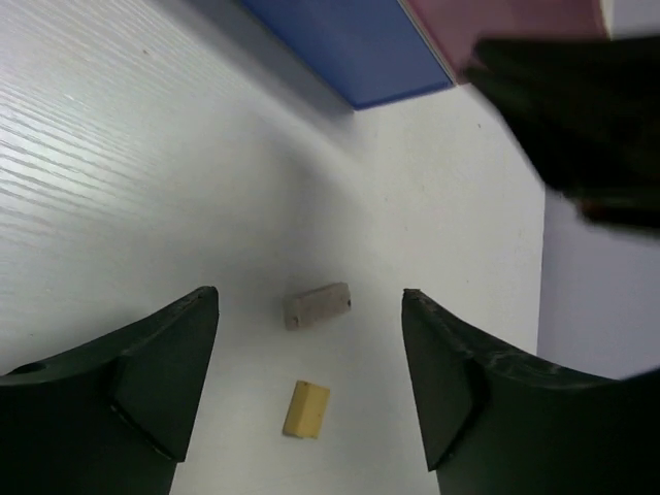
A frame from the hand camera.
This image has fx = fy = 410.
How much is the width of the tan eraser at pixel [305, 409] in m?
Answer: approximately 0.023 m
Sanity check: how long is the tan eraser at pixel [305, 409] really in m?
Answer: approximately 0.033 m
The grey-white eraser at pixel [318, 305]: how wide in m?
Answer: approximately 0.022 m
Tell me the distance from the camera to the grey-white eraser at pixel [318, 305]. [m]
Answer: approximately 0.263 m
